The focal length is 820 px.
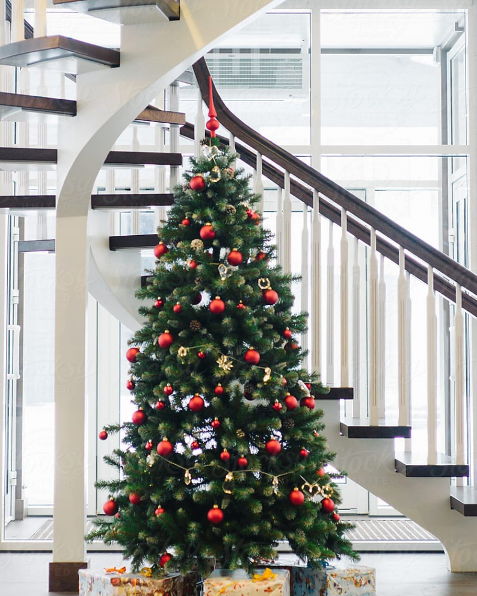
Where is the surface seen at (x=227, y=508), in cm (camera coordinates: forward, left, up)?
(297, 4, -76)

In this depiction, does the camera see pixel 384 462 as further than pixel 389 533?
No

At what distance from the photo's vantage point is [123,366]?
462 cm

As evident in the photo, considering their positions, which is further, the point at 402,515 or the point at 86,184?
the point at 402,515

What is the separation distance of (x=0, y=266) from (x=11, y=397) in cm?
71

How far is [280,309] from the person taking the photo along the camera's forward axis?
320 centimetres

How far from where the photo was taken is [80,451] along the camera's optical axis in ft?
11.4

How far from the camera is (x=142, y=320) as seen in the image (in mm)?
3896

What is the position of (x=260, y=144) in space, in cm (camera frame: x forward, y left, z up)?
(380, -10, 71)

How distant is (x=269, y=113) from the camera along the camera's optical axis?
4.63m

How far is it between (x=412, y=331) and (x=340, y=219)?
1.24 meters

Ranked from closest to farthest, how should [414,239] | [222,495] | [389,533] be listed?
[222,495]
[414,239]
[389,533]

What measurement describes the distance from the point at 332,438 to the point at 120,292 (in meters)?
1.19

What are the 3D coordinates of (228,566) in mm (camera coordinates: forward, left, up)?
(2909, 36, -956)

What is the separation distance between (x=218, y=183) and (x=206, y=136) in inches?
29.9

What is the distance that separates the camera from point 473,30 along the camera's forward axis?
179 inches

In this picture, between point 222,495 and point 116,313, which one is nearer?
point 222,495

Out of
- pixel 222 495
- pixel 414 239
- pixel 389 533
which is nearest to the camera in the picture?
pixel 222 495

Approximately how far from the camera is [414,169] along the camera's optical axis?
4665 mm

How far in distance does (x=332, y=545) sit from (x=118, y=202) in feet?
5.50

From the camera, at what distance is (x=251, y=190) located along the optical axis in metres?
3.37

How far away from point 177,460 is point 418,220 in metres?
2.33

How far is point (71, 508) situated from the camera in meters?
3.45
